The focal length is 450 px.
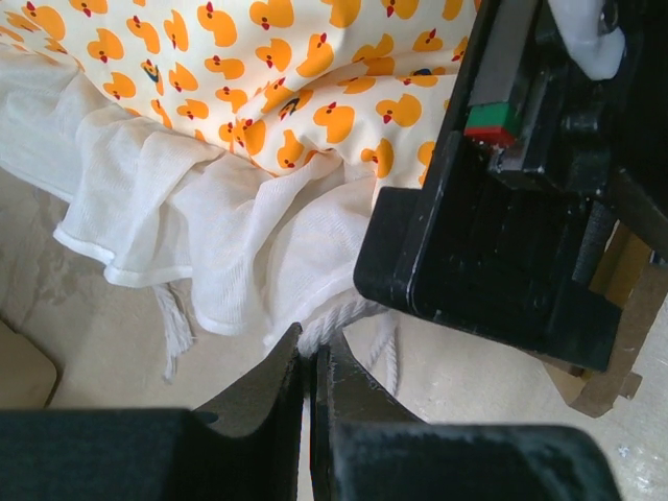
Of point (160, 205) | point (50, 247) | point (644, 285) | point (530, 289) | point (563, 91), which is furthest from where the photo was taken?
point (50, 247)

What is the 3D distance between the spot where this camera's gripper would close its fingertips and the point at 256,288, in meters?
0.049

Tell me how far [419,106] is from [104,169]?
0.154 m

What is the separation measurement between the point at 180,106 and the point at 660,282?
0.670 feet

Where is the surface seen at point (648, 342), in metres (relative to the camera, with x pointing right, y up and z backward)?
(0.163, -0.048, -0.227)

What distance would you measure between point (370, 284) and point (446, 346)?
0.195 m

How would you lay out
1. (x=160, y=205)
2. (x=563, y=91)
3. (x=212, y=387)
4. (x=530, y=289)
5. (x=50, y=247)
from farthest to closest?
1. (x=50, y=247)
2. (x=212, y=387)
3. (x=160, y=205)
4. (x=530, y=289)
5. (x=563, y=91)

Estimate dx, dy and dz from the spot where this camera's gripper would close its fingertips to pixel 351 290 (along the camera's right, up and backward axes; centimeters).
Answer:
(1.2, 1.0, -2.2)

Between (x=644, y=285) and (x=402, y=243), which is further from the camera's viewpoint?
(x=644, y=285)

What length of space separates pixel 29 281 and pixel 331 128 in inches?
13.78

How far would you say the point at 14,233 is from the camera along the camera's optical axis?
392mm

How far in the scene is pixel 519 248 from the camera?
0.087m

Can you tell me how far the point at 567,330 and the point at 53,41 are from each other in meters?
0.256

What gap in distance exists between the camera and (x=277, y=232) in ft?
0.603

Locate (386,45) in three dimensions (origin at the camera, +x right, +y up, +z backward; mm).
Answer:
(19, 73, -159)

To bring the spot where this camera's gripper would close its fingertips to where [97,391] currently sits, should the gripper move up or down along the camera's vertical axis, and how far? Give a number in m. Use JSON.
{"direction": "down", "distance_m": 0.085}

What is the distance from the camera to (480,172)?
7.8 cm

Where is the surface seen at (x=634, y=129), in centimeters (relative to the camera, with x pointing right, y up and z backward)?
(4.9, 2.0, -7.2)

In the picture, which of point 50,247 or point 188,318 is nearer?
point 188,318

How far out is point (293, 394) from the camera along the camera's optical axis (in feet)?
0.297

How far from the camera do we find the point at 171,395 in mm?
326

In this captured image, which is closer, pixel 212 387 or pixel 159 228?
pixel 159 228

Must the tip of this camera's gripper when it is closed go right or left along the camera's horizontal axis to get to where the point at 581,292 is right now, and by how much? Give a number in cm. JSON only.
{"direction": "right", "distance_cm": 7.2}

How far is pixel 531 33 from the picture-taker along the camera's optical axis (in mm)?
72

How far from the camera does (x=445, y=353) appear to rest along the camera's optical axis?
0.859 ft

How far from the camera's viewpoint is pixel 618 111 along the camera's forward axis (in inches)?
2.72

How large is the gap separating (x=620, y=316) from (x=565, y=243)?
0.056 m
